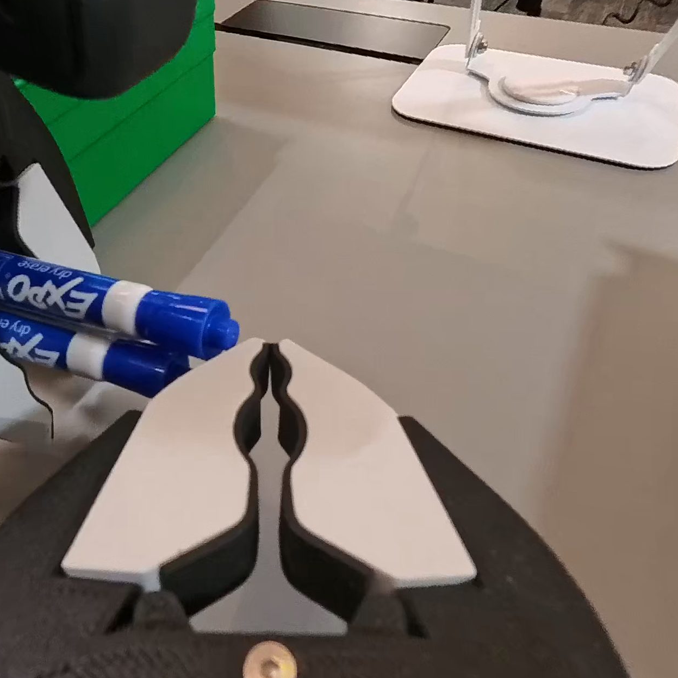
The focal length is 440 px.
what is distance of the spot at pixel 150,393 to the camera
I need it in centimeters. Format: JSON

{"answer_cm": 13.1}

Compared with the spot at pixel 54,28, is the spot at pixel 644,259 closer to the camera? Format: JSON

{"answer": false}

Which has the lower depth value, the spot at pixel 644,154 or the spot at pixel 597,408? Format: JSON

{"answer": "spot at pixel 597,408"}

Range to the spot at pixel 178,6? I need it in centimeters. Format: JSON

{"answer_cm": 8.2}

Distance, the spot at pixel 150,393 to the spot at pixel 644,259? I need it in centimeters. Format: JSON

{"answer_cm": 31.6}

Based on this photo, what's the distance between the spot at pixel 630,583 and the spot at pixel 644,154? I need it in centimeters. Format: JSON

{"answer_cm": 32.9}

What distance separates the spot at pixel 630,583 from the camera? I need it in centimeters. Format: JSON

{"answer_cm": 18.8}

